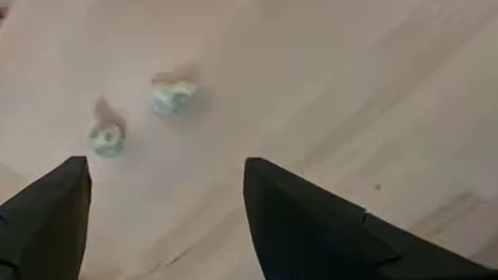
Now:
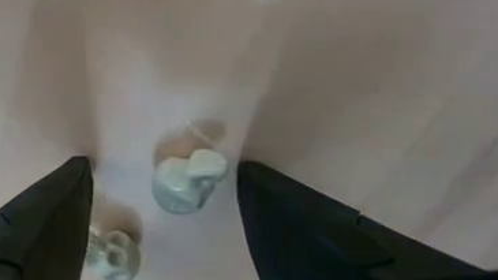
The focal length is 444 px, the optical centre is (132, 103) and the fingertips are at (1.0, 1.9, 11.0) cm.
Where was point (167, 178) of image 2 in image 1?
[157, 92]
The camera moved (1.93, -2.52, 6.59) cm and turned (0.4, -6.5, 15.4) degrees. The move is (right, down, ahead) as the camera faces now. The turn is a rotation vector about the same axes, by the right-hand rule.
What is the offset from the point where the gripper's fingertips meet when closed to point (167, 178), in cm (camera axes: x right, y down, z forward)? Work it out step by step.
In image 1: (157, 92)
Lens distortion: small
Without the rotation = (157, 92) rotated by (-0.4, 6.5, -15.4) degrees = (204, 82)
Disparity in y = 82 - 178 = -96 px
Pixels from centre = 82 - 103 = -21 px
Depth = (focal length * move down - pixels from centre * move ahead) / disparity = (444 * (-2.52) - (-21) * 6.59) / (-96) = (-1118.88 - (-138.39)) / (-96) = -980.49 / (-96) = 10.2 cm
Right of the camera = (x - centre x) * depth / focal length = (167 - 132) * 10.2 / 444 = 0.8 cm
Down from the camera = (y - centre y) * depth / focal length = (178 - 103) * 10.2 / 444 = 1.7 cm
Offset = (right, down, depth) - fingertips = (0.8, 1.7, 10.2) - (1.0, 1.9, 11.0) = (-0.2, -0.2, -0.8) cm
Between the fingers? yes
